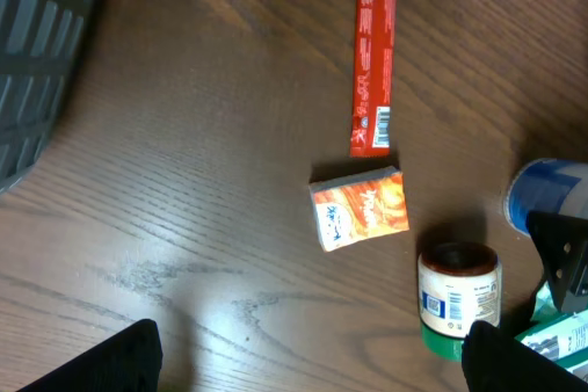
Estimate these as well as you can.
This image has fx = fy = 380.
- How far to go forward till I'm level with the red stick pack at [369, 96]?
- around 0.232 m
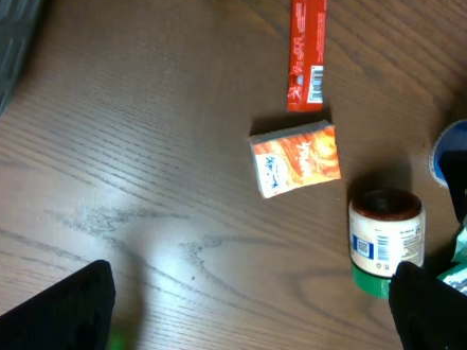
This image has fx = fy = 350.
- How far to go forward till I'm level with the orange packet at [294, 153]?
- around 0.195 m
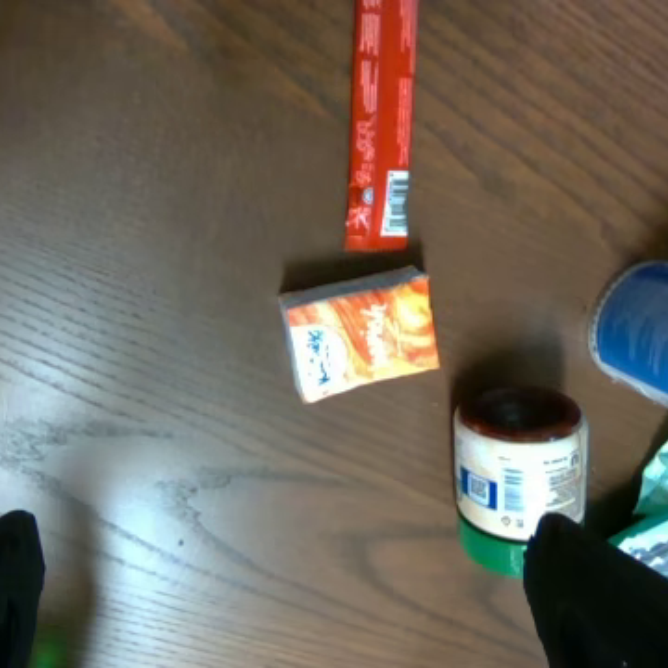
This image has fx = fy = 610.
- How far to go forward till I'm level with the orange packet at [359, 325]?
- around 0.195 m
